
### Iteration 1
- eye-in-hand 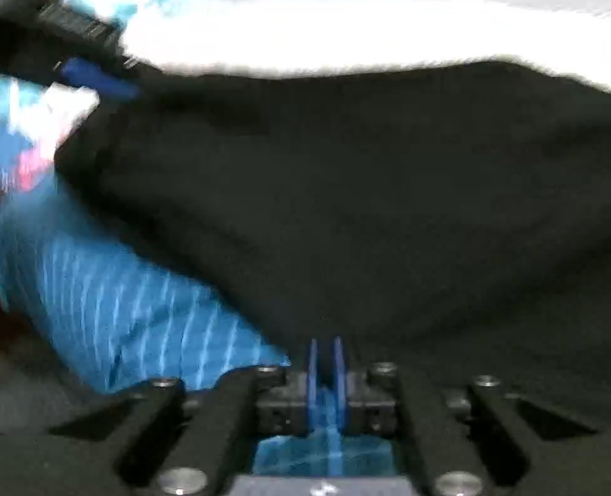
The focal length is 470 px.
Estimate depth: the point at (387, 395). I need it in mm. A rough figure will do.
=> 94 mm
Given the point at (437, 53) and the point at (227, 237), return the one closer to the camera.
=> the point at (227, 237)
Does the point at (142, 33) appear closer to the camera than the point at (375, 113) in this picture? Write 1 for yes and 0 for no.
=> 0
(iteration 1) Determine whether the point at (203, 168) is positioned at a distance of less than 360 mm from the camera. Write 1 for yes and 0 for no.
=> 1

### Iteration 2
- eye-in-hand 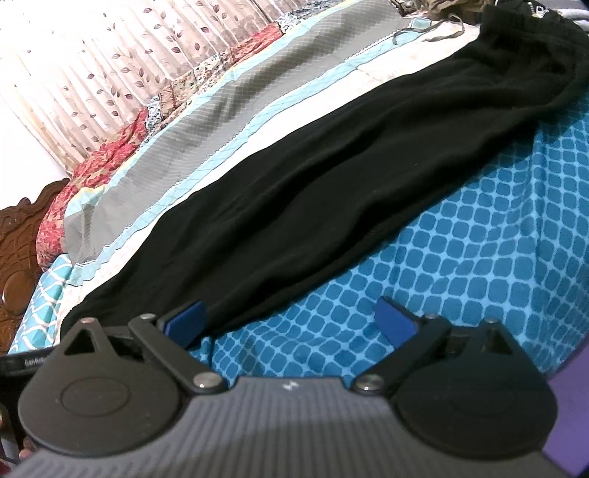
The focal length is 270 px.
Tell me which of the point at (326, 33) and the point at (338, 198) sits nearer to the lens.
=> the point at (338, 198)
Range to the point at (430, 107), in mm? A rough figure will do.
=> 175 mm

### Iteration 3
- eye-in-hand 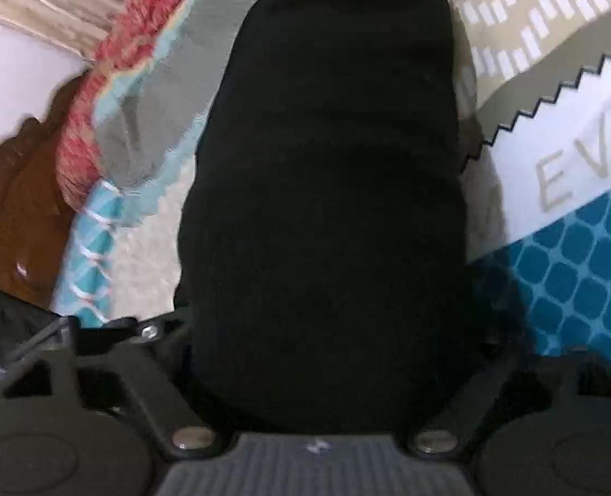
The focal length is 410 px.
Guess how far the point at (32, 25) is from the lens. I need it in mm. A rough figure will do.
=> 1163 mm

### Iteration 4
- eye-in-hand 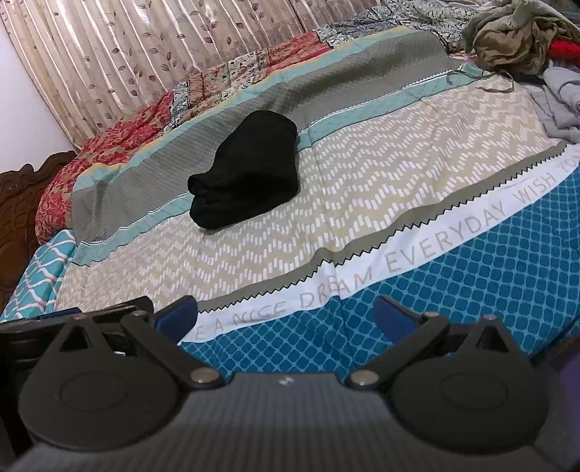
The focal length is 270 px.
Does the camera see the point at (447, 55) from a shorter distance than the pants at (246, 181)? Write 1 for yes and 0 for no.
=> 0
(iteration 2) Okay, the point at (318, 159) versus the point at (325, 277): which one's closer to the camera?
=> the point at (325, 277)
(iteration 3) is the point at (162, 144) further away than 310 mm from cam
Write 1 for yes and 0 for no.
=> 1
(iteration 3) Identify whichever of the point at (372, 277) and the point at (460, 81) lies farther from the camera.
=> the point at (460, 81)
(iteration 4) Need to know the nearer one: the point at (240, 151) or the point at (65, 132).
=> the point at (240, 151)
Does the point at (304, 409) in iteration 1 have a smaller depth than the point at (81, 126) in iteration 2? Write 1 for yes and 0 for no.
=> 1
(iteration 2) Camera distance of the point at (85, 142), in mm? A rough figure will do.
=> 1169 mm
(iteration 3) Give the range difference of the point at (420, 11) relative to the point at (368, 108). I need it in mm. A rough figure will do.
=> 22 mm
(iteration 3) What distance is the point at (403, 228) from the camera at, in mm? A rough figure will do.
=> 98 mm
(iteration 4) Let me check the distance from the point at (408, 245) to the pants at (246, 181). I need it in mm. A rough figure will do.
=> 213 mm
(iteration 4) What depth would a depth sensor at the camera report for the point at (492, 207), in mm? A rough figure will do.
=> 195 mm
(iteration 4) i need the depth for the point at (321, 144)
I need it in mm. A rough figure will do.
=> 409 mm
